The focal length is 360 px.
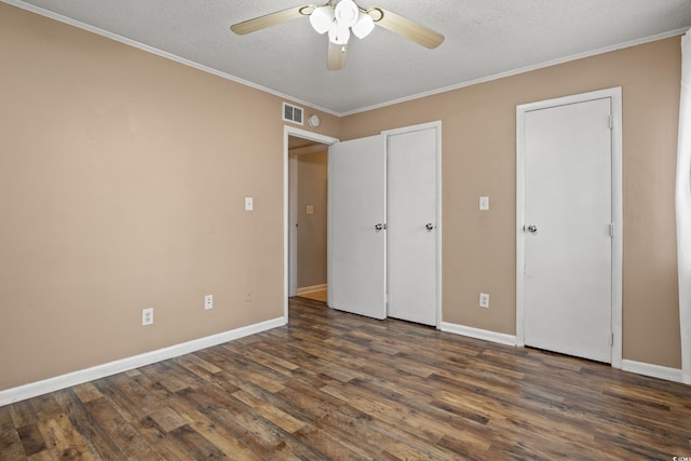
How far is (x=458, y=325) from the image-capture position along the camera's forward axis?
3.50 m

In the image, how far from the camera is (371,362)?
2803 mm

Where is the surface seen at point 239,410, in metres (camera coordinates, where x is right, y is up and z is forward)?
(-0.62, -1.04, 2.09)

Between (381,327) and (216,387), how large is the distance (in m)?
1.80

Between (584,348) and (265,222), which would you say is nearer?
(584,348)

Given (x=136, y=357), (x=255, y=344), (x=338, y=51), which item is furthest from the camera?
(x=255, y=344)

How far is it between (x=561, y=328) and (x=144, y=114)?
3.68 m

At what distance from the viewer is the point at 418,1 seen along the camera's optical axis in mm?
2135

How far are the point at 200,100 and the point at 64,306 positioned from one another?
1852 millimetres

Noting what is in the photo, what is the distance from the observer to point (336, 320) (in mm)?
3980

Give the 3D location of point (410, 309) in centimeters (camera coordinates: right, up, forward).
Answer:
(69, -84, 384)

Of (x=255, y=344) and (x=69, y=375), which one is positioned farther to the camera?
(x=255, y=344)

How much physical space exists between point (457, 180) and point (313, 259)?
2.77 metres

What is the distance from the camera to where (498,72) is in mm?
3188

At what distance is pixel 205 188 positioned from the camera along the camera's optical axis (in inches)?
123

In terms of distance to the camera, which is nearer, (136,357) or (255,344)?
(136,357)

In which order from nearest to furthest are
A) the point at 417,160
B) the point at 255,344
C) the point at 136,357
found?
the point at 136,357 < the point at 255,344 < the point at 417,160

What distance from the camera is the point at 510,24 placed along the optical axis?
239cm

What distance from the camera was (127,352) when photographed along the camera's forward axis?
2.65 m

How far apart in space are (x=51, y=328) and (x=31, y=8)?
2001mm

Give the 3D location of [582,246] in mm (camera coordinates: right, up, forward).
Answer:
(1862, -127, 2838)

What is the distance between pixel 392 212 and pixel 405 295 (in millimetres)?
910

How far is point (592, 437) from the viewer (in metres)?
1.84
